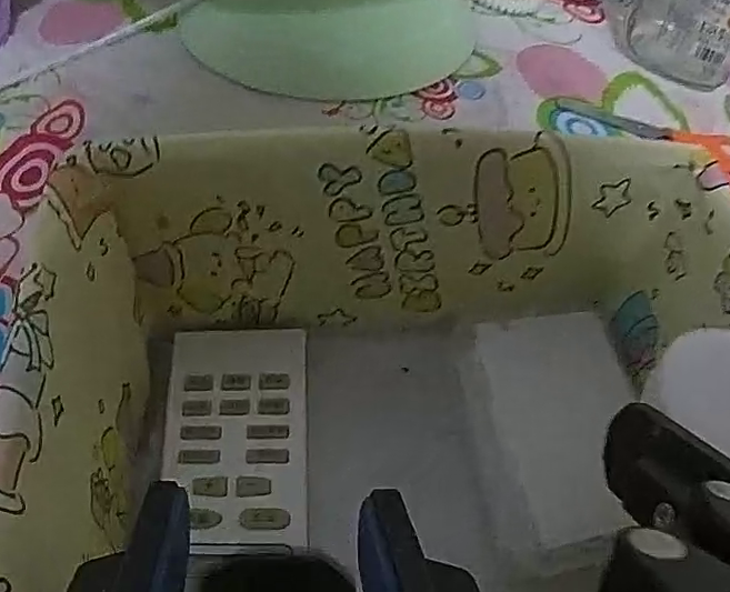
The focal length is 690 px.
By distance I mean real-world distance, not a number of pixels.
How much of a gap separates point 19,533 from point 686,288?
0.194 meters

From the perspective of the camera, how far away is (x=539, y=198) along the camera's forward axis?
0.647ft

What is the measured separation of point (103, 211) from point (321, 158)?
61mm

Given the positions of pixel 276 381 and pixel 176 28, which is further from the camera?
pixel 176 28

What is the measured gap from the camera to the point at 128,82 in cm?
33.8

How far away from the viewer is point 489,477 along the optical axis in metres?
0.200

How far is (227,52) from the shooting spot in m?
0.344

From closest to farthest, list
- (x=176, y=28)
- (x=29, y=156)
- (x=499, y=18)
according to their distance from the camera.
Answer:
(x=29, y=156)
(x=176, y=28)
(x=499, y=18)

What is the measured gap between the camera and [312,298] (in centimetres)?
21.8

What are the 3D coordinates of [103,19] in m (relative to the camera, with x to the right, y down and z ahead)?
(-0.156, -0.174, 0.375)

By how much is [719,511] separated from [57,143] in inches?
12.52

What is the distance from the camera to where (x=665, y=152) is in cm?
19.2

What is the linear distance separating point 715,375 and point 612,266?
0.098 m

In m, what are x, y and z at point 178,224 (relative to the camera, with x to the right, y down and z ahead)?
(-0.053, -0.020, 0.188)

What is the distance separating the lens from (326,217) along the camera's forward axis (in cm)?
19.1

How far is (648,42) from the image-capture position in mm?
379

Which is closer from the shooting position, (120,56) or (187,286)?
(187,286)

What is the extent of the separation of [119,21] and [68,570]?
345mm

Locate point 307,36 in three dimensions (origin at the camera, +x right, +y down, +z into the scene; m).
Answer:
(-0.027, -0.137, 0.342)

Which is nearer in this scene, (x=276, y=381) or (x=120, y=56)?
(x=276, y=381)

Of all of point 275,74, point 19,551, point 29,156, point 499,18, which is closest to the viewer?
point 19,551

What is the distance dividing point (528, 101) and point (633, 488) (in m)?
0.280

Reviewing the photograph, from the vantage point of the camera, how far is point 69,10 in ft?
1.247
